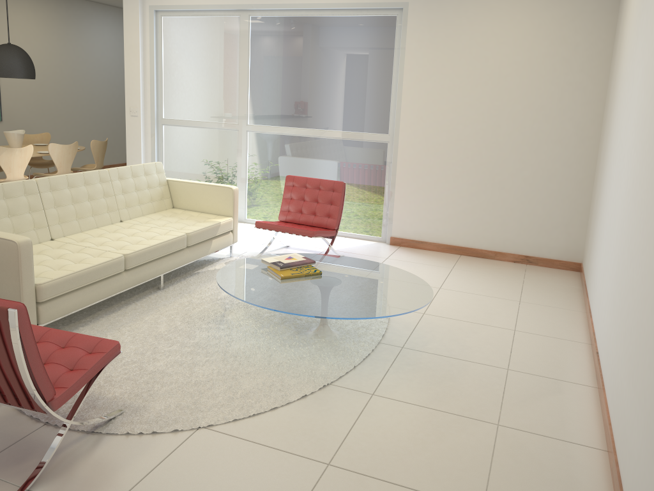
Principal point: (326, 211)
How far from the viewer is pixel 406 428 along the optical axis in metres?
2.95

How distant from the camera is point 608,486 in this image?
8.42 ft

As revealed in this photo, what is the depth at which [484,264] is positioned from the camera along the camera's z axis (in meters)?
6.00

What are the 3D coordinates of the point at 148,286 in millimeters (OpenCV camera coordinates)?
(-1528, 633, 4838)

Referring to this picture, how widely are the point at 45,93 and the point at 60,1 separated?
64.8 inches

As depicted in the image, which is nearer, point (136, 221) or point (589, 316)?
point (589, 316)

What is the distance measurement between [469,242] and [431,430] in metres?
3.61

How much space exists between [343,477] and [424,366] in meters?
1.26

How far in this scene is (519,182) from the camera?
600 centimetres

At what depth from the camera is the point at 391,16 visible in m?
6.26

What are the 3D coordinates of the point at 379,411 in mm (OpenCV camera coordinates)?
(285, 1088, 3091)

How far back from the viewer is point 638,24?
3838 mm

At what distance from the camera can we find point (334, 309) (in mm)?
3447

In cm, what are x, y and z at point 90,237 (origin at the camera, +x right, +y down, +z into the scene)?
(-194, 21, 464)

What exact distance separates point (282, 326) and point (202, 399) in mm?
1109

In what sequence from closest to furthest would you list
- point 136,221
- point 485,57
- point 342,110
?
point 136,221
point 485,57
point 342,110

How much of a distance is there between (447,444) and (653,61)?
2.27 metres

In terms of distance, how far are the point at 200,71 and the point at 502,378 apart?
5438 mm

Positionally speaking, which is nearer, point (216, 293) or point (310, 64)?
point (216, 293)

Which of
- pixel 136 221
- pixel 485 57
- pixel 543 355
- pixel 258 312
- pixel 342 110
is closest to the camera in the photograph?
pixel 543 355

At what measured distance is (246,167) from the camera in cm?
726

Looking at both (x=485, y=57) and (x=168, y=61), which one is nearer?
(x=485, y=57)

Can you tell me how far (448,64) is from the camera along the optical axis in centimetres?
606
